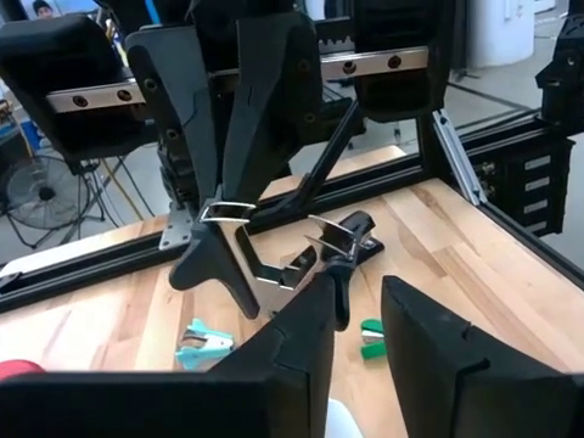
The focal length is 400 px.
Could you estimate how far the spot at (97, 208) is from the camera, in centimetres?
It's 327.1cm away.
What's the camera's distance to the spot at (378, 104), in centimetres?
Close to 18.7cm.
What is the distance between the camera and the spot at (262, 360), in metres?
Maybe 0.062m.
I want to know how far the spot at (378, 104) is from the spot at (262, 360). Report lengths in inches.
Somewhere around 6.1in.
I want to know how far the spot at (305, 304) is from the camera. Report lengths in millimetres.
85mm, roughly.
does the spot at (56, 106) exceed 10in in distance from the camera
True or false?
false
